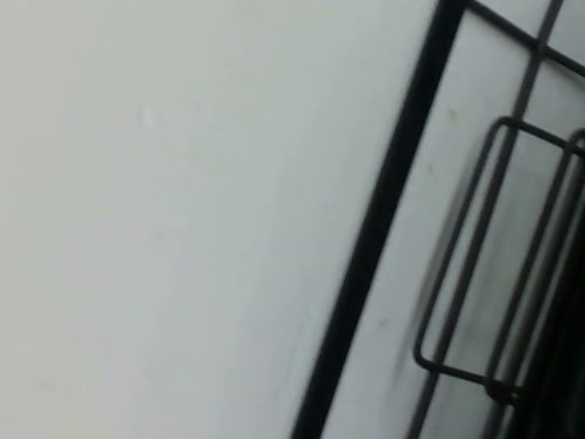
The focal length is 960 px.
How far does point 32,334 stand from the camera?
0.232 meters

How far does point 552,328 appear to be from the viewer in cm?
33.8

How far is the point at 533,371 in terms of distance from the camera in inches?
13.29

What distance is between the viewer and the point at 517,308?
33.1 centimetres

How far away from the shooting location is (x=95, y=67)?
226mm

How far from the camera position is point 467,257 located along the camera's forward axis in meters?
0.311

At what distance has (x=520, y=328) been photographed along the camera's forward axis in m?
0.333

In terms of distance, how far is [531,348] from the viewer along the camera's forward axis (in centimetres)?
33.7
